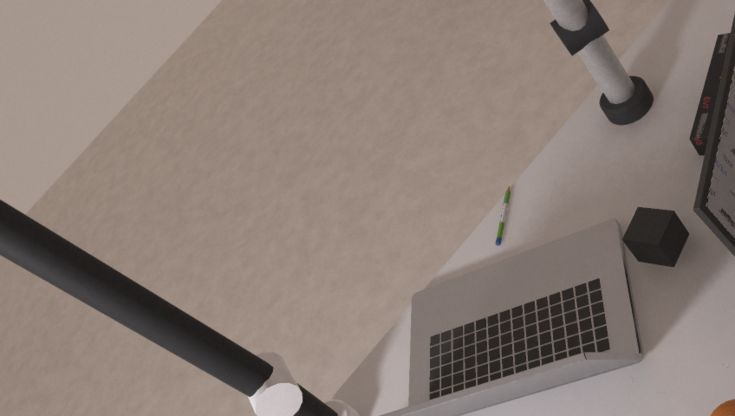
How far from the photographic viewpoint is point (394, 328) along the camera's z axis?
53.95 inches

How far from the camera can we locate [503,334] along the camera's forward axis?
3.991 ft

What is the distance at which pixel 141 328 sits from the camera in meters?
1.071

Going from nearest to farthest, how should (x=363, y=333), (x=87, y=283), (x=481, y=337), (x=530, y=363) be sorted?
(x=87, y=283)
(x=530, y=363)
(x=481, y=337)
(x=363, y=333)

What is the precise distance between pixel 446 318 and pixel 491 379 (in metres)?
0.143

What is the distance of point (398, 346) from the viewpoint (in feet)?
4.407

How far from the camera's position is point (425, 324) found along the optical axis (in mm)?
1319

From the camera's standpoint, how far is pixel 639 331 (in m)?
1.102

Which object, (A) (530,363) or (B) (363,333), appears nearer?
(A) (530,363)

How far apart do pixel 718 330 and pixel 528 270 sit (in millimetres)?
289

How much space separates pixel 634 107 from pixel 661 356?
404mm

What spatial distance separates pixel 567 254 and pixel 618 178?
141mm

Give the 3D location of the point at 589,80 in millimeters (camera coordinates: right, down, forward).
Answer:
(712, -409, 2861)

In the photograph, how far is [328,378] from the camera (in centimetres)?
275.7

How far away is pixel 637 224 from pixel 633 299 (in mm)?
95

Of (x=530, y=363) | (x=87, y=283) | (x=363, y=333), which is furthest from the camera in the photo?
(x=363, y=333)

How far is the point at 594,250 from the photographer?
1210 millimetres

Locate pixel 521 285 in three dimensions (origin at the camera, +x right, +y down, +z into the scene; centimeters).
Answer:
(21.5, 10.9, 125.2)

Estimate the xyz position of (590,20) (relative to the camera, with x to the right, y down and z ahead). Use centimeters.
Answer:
(30.4, -25.6, 121.8)

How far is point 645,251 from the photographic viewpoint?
1.136m

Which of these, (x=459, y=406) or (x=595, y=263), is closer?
(x=459, y=406)

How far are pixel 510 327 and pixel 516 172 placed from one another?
5.366 feet
